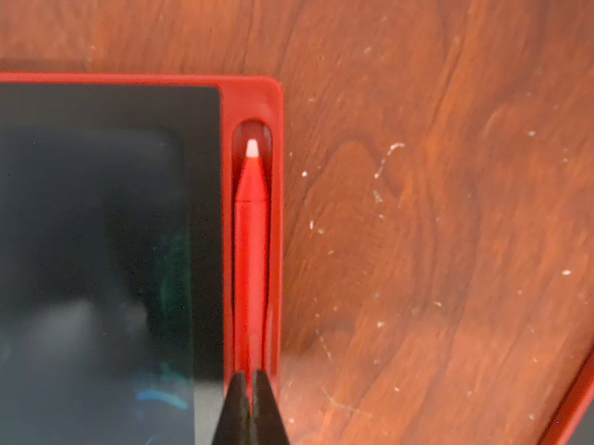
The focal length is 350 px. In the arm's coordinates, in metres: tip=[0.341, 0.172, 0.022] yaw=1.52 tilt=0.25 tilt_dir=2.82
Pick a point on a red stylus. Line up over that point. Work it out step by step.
Red stylus: at (253, 194)
Where the gripper would land: (256, 374)
Gap right in the picture: about -0.002 m
Gap up in the picture: about 0.052 m
Picture right, in the arm's axes = (cos(yaw), sin(yaw)) = (cos(1.52), sin(1.52)) = (0.051, 0.999)
Picture up, in the arm's axes = (-sin(yaw), cos(yaw)) = (-0.999, 0.051)
Move = gap right * picture right + gap up * picture up = -0.002 * (0.051, 0.999) + 0.052 * (-0.999, 0.051) = (-0.052, 0.001) m
Target = tip + move = (0.341, 0.172) + (-0.052, 0.001) = (0.289, 0.173) m
Distance to move = sqrt((-0.052)^2 + 0.001^2) = 0.052 m
Lined up before moving (within 0.02 m)? 0.052 >= 0.02, so no
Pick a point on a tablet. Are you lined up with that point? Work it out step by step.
Tablet: at (0, 218)
Where the gripper would land: (256, 374)
Gap right in the picture: about -0.064 m
Gap up in the picture: about 0.046 m
Picture right, in the arm's axes = (cos(yaw), sin(yaw)) = (cos(1.52), sin(1.52)) = (0.051, 0.999)
Picture up, in the arm's axes = (-sin(yaw), cos(yaw)) = (-0.999, 0.051)
Move = gap right * picture right + gap up * picture up = -0.064 * (0.051, 0.999) + 0.046 * (-0.999, 0.051) = (-0.049, -0.062) m
Target = tip + move = (0.341, 0.172) + (-0.049, -0.062) = (0.292, 0.110) m
Distance to move = sqrt((-0.049)^2 + (-0.062)^2) = 0.079 m
Lined up (within 0.02 m)? 0.079 >= 0.02, so no
